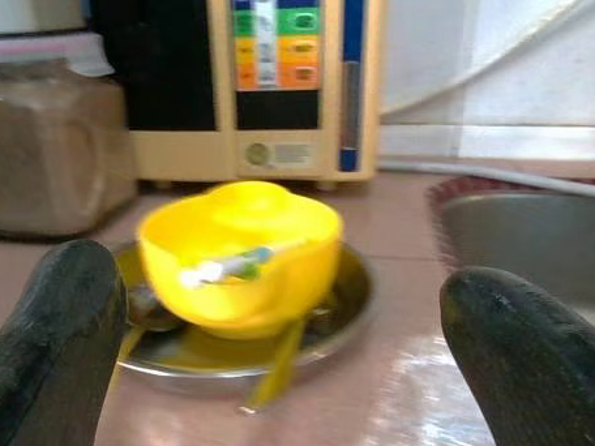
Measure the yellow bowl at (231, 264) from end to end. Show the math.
Actual size: about 10.3 cm
Opposite edges: (155, 290), (342, 228)
Apparent size = sqrt((342 - 155)^2 + (290 - 228)^2) = 197 px
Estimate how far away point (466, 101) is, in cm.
56.9
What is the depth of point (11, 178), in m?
0.387
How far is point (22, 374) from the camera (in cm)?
6.6
